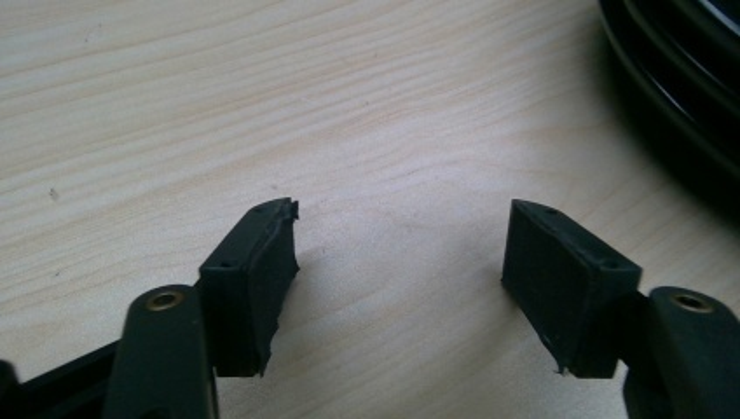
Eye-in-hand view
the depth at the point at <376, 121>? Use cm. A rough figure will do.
14
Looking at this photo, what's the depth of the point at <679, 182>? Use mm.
125
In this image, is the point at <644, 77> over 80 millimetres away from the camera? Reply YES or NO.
YES
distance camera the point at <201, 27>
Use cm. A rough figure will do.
16
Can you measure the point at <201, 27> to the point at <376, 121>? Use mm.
93
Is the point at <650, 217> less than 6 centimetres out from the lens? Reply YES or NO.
NO
